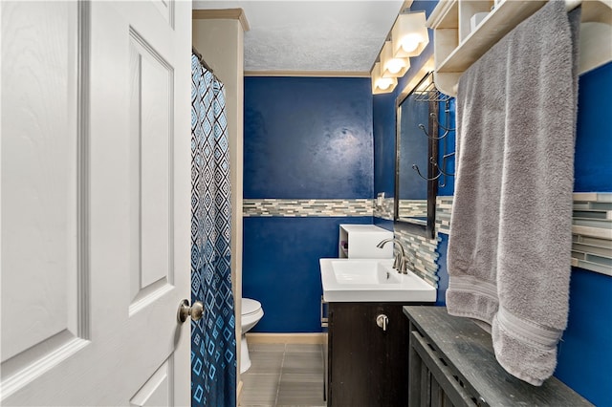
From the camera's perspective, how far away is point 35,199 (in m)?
0.45

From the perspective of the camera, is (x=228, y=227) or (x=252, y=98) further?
(x=252, y=98)

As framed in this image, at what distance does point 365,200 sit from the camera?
304 centimetres

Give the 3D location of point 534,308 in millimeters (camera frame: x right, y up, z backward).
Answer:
(434, -199, -637)

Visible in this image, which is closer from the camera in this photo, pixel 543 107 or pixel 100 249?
pixel 100 249

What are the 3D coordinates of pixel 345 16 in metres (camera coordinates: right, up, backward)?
(0.25, 1.18, -2.12)

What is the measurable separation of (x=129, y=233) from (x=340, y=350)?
4.03 ft

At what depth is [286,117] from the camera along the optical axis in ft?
9.88

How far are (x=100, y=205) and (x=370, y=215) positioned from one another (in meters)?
2.67

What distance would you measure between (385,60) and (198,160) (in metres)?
1.28

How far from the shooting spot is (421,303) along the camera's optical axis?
1.56 metres

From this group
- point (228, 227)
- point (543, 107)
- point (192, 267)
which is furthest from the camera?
point (228, 227)

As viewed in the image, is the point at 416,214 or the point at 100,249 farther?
the point at 416,214

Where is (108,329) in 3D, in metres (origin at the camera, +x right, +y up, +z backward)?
(-0.34, -0.22, -0.58)

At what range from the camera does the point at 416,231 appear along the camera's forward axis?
185 centimetres

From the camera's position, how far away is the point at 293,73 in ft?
9.84

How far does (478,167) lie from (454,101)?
615 mm

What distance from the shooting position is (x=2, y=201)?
0.40m

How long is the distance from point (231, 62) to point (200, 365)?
5.53 feet

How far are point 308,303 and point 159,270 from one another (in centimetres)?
241

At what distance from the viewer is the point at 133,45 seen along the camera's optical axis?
0.67m

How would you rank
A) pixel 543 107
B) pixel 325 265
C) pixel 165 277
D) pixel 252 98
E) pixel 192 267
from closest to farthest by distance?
pixel 543 107
pixel 165 277
pixel 192 267
pixel 325 265
pixel 252 98

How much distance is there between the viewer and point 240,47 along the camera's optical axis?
2139 millimetres
